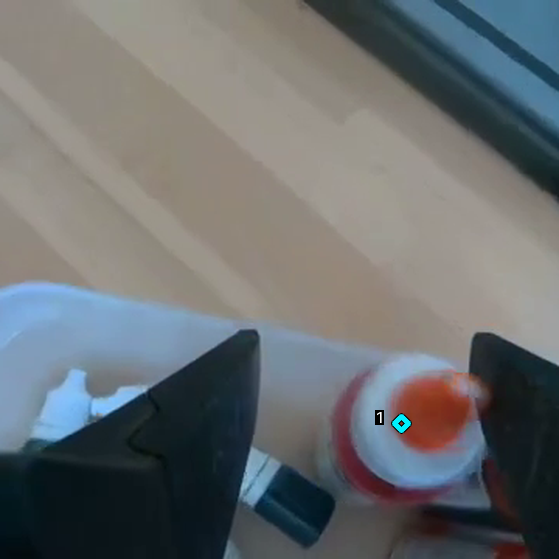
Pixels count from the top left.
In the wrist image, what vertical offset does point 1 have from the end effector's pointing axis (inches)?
down 0.3 inches
